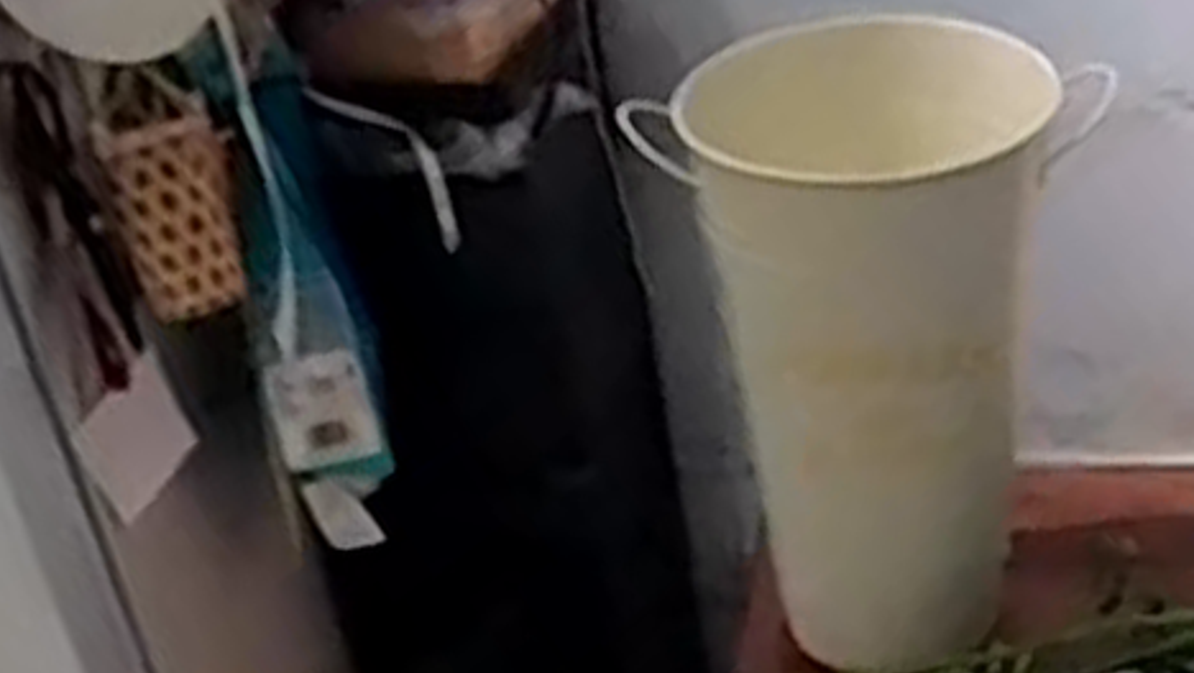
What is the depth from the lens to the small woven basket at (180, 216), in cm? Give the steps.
Edge pixels: (155, 118), (198, 320)
Real span across the line of sight ≈ 15.4 cm
Span in pixels = sqrt((198 - 155)^2 + (320 - 118)^2) = 207 px
Focal length ≈ 1850 px
Distance from the camera = focal length * real span / span in pixels = 1850 * 15.4 / 207 = 137.6 cm
